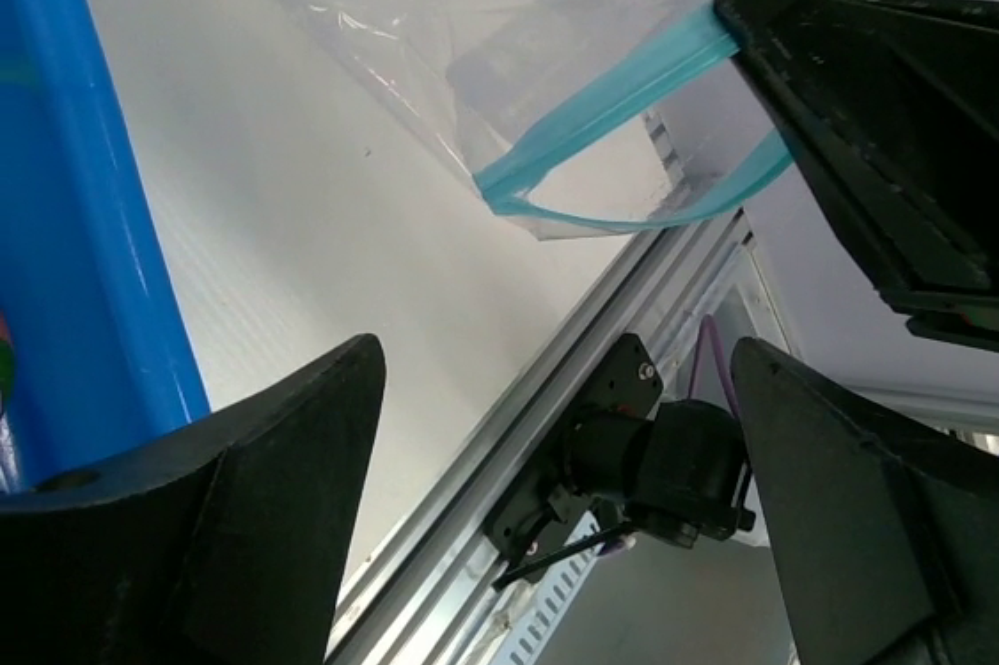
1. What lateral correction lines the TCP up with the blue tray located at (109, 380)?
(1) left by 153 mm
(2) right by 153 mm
(1)
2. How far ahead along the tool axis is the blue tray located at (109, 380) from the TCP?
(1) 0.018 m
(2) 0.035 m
(2)
